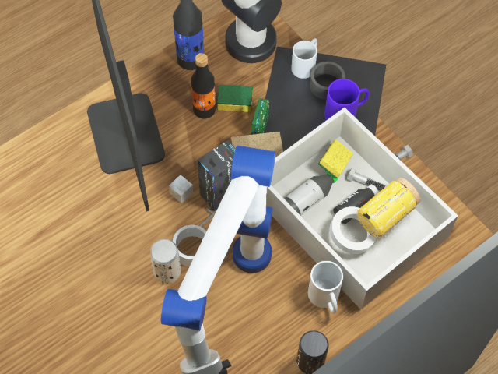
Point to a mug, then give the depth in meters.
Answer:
[344, 97], 2.592 meters

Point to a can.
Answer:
[312,351]

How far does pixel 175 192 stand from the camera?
245.2cm

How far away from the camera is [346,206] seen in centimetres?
241.6

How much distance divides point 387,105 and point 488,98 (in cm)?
36.9

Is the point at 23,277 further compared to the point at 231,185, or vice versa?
the point at 23,277

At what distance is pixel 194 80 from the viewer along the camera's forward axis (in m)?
2.467

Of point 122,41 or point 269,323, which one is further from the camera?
point 122,41

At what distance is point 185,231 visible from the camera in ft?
7.877

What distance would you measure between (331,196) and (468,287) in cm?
61.8

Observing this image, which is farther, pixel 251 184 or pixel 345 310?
pixel 345 310

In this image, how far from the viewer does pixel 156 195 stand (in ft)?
8.152

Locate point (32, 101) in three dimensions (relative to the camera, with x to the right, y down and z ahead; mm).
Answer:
(-777, -306, 3498)

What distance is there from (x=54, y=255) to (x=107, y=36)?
57.5 centimetres

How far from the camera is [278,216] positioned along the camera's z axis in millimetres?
2422

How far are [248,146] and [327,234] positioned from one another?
12.02 inches

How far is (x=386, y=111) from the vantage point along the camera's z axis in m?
3.491

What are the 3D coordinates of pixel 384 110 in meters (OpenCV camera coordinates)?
(0.487, -0.275, 3.494)

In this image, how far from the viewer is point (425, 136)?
3.443m
